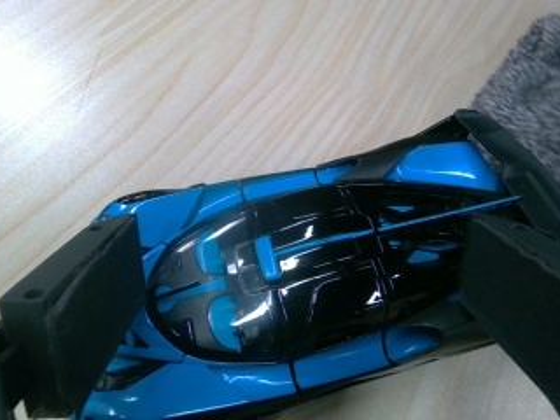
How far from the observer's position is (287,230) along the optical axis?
9.9cm

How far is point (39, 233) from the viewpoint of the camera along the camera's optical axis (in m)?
0.129

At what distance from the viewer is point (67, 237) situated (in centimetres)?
13.0

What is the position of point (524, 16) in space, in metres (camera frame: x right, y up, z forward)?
(0.136, 0.108, 0.216)

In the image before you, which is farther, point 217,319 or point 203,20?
point 203,20

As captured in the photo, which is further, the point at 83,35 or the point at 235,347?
the point at 83,35

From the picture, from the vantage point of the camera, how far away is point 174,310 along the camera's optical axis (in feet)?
0.318

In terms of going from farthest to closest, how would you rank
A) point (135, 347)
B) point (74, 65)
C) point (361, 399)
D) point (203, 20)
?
point (203, 20) > point (74, 65) > point (361, 399) > point (135, 347)

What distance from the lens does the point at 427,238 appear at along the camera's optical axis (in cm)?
10.4

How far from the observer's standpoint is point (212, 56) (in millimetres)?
181

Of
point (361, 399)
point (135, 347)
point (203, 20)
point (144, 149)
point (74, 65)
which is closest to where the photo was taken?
point (135, 347)

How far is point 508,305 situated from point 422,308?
2.5 centimetres

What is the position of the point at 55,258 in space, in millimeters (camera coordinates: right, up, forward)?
(-42, -9, 69)

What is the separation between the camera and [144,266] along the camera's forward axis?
10.5 centimetres

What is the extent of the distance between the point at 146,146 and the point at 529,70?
16.7 cm

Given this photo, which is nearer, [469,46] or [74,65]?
[74,65]

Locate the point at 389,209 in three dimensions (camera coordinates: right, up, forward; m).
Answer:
(0.030, 0.000, 0.106)

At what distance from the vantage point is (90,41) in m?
0.181

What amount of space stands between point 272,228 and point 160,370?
0.145 feet

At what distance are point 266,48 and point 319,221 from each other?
121mm

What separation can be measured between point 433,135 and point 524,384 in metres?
0.081

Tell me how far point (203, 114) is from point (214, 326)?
0.324 ft

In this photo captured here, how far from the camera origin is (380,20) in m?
0.205

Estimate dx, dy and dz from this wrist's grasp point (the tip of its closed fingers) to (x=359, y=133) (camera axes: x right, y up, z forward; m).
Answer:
(0.029, 0.040, 0.050)

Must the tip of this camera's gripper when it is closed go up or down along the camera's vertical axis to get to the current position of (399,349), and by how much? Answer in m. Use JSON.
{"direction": "down", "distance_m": 0.028}

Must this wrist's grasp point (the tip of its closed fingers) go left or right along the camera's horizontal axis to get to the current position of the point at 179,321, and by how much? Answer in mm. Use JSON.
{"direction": "left", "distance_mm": 31}

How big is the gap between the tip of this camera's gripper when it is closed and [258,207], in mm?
15
